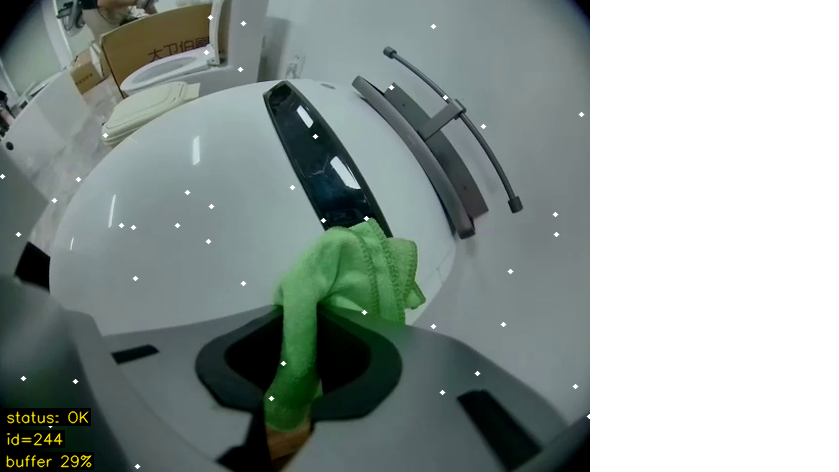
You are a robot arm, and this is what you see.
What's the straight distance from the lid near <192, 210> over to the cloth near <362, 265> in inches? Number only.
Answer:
5.8
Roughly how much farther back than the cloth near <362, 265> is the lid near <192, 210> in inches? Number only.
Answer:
1.0
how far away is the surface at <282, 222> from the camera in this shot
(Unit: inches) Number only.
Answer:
5.1
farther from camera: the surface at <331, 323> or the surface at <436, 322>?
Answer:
surface at <436, 322>
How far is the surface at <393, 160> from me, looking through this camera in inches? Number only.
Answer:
5.5
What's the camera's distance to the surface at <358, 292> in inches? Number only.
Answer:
4.0
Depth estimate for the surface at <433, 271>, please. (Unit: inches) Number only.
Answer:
4.8
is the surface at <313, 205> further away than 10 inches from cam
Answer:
nope
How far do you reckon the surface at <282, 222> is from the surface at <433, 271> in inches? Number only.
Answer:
6.2
